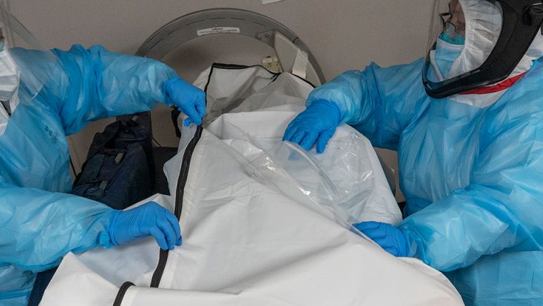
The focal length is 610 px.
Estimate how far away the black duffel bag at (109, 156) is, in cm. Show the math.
Opposite edges: (119, 118), (119, 209)
True size ≈ 24.4 cm
Size in the image = 209 − 118 = 91 px
Distance from the camera = focal length × true size ÷ size in the image = 610 × 24.4 ÷ 91 = 163.6 cm
